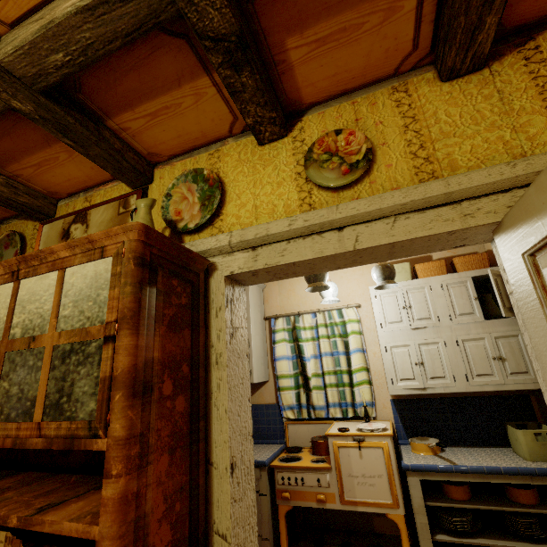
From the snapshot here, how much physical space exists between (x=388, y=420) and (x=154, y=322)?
3097 mm

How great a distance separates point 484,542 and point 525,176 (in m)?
2.88

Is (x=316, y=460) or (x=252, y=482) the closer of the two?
(x=252, y=482)

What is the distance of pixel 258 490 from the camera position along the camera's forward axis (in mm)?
2865

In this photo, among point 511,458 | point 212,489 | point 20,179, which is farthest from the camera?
point 511,458

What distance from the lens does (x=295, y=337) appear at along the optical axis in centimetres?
368

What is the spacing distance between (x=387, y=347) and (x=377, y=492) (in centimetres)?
127

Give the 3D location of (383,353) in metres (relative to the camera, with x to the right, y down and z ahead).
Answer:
(1.13, 0.83, 2.97)

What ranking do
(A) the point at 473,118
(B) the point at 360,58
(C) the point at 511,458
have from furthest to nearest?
(C) the point at 511,458 → (B) the point at 360,58 → (A) the point at 473,118

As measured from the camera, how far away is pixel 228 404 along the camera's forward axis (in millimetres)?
1149

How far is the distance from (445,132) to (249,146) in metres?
0.90

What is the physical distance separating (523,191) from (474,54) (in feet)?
1.95

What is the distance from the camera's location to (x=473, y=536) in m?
2.35

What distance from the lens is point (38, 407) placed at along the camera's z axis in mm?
913

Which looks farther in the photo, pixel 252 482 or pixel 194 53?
pixel 252 482

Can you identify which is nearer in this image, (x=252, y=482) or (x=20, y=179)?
(x=252, y=482)

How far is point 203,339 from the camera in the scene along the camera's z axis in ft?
4.00

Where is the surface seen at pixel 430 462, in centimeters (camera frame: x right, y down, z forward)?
(137, 165, 252)

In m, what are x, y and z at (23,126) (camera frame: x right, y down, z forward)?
(-1.24, -0.73, 1.39)

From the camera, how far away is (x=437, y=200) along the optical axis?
1054mm

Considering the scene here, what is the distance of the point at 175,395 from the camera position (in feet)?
3.28

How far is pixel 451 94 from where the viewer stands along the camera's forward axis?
1201mm

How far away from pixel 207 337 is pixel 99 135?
1.12 meters
